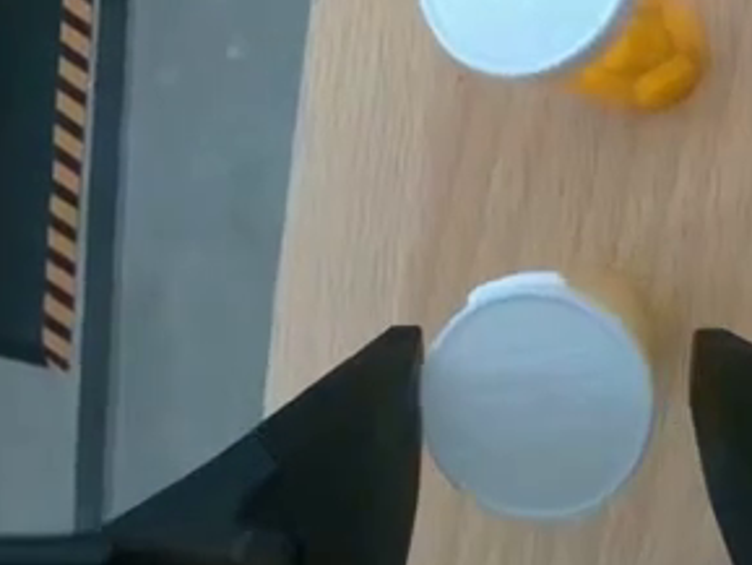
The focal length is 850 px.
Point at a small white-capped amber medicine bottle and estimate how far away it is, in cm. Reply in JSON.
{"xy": [537, 399], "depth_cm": 9.7}
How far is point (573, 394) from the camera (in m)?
0.096
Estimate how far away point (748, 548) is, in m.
0.088
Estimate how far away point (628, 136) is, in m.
0.151
